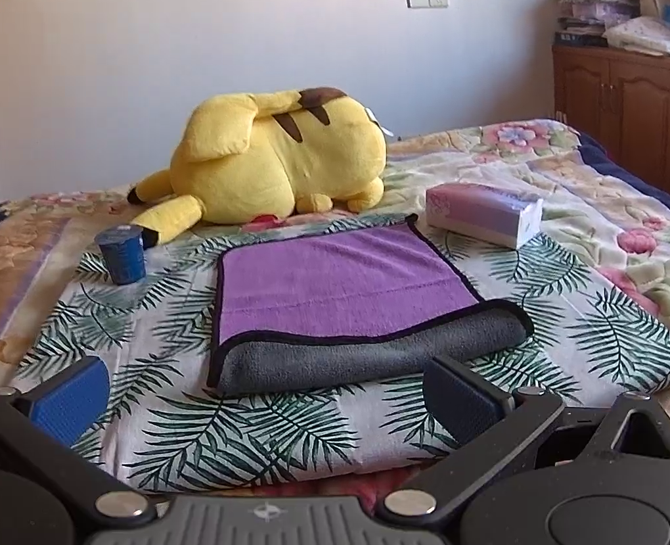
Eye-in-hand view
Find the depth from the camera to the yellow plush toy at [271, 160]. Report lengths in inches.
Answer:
~31.5 inches
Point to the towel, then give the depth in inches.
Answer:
[340, 291], 21.8 inches
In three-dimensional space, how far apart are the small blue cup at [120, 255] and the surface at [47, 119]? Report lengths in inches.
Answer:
~55.6 inches
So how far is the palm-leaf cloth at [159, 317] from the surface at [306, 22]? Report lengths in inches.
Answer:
~57.8 inches
